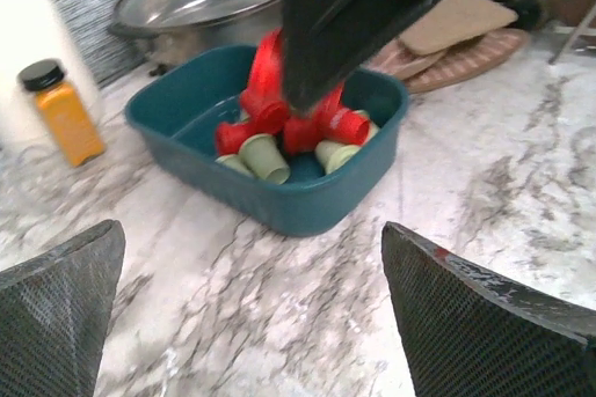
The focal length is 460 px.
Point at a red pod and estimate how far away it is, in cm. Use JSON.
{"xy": [300, 137], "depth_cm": 39.6}
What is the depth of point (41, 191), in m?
0.463
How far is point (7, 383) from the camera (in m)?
0.081
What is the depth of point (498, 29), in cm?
48.6
